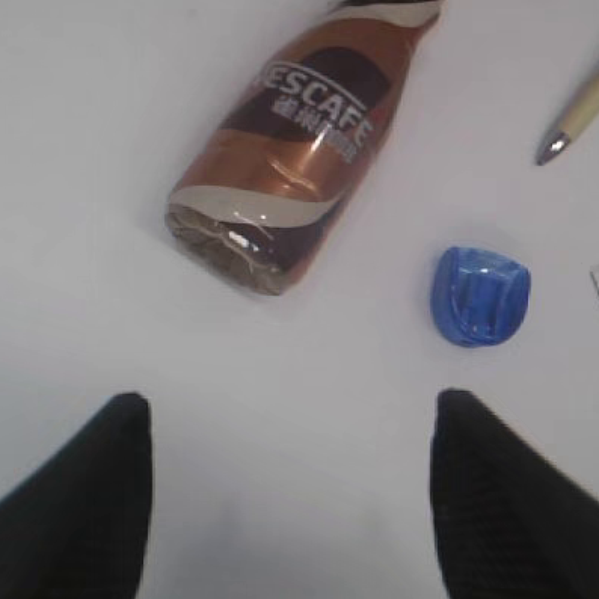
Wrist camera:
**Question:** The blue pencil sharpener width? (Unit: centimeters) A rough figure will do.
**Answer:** 4

